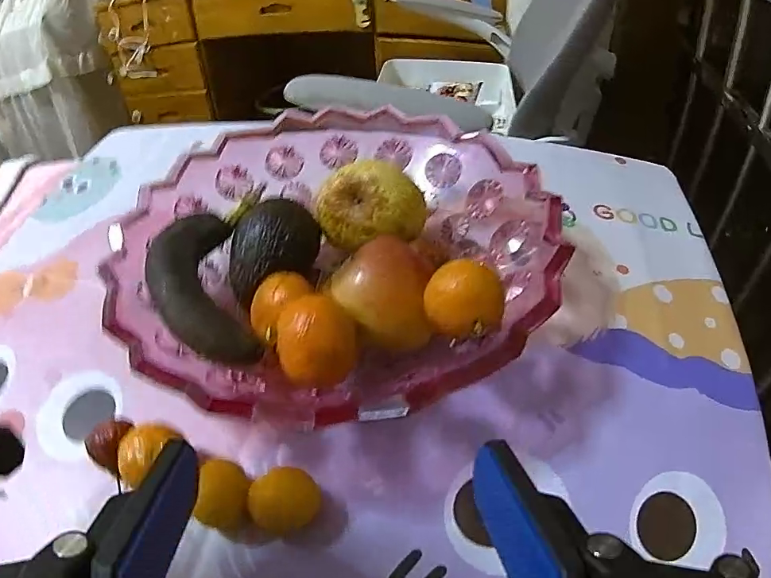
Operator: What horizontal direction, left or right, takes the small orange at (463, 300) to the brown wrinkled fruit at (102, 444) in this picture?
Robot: left
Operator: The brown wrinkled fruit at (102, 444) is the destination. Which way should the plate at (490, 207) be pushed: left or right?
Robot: left
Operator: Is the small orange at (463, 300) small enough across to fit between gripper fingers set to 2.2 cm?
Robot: no
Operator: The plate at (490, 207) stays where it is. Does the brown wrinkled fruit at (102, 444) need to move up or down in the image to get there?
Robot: up
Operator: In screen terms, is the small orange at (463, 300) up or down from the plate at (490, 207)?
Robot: down
